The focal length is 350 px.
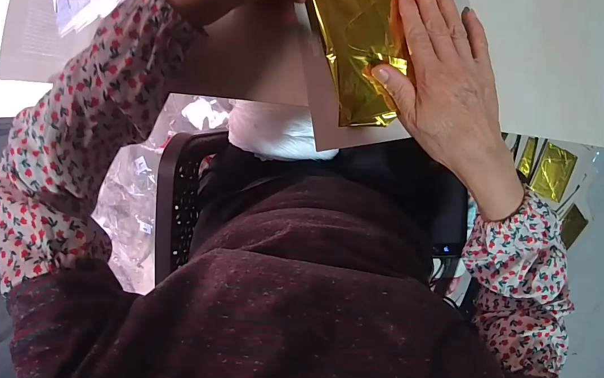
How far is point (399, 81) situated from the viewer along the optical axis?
0.846 feet

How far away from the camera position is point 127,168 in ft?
3.948

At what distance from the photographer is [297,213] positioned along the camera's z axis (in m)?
0.393

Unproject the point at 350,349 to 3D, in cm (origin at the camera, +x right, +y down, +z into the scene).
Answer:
(3.6, 12.4, 24.3)

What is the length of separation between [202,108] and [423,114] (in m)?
0.957

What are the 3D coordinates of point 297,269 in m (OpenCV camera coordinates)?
(-0.004, 0.070, 0.295)

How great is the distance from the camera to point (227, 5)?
226 millimetres

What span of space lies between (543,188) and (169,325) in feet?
2.967

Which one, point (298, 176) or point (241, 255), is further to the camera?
point (298, 176)

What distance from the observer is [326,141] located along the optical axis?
11.69 inches

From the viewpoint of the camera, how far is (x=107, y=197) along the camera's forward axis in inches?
48.93

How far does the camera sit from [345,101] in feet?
0.897

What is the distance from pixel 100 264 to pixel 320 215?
23.9cm

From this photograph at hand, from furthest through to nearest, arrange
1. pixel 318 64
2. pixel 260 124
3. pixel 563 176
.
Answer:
pixel 563 176 → pixel 260 124 → pixel 318 64

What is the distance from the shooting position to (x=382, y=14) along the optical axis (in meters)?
0.261

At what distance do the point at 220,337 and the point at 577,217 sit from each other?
1.004 meters

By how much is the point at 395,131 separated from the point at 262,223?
178 millimetres

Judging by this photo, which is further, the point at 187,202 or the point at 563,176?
the point at 563,176

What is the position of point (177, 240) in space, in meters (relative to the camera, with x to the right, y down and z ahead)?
(-0.184, 0.082, 0.492)

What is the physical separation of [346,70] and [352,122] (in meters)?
0.044

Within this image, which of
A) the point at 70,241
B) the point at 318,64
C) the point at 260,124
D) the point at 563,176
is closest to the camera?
the point at 70,241

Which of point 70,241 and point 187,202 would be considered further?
point 187,202

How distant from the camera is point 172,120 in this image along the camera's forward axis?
1.126 meters
